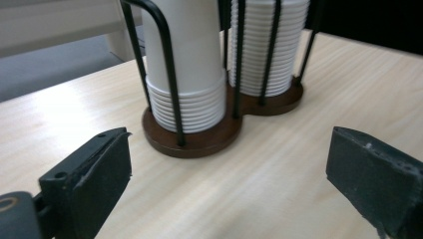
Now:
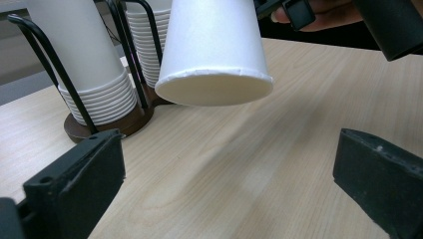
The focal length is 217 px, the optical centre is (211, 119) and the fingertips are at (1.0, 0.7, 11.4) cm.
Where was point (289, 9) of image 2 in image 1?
out of view
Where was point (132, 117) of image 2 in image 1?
[223, 129]
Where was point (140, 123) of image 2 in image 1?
[231, 138]
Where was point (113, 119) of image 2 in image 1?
[202, 128]
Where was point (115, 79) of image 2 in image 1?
[215, 84]
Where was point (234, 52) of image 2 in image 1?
out of view
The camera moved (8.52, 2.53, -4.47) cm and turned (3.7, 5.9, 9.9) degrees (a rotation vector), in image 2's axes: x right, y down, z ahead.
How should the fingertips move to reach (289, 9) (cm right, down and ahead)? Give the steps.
Same point in image 1: out of view, so can't triangulate
Depth ≈ 18.8 cm
Right of the camera ≈ 6.8 cm
Down from the camera ≈ -9.7 cm
From the fingertips = (right, down, depth) - fingertips = (6.8, -9.7, 18.8) - (1.0, 0.7, 11.4) = (5.8, -10.4, 7.4) cm
If I closed now, would that point be between the fingertips? no
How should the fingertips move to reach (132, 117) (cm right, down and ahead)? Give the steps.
Same point in image 1: (223, 129)
Lens distortion: small
Corrected for the turn = (223, 129) rotated by (-3.7, -5.9, -9.9) degrees = (204, 143)
Parallax in x = 204 - 132 = 72 px
Pixels from centre = 204 - 211 = -7 px
Depth = (focal length · move right - pixels from centre · move ahead) / parallax = (217 · 8.52 - (-7) · (-4.47)) / 72 = (1848.84 - 31.29) / 72 = 1817.55 / 72 = 25.2 cm
Right of the camera = (x - centre x) · depth / focal length = (132 - 211) · 25.2 / 217 = -9.2 cm
Down from the camera = (y - centre y) · depth / focal length = (117 - 119) · 25.2 / 217 = -0.2 cm
From the fingertips = (right, down, depth) - fingertips = (-9.2, -0.2, 25.2) - (1.0, 0.7, 11.4) = (-10.2, -0.9, 13.8) cm
If I closed now, would that point be between the fingertips? no
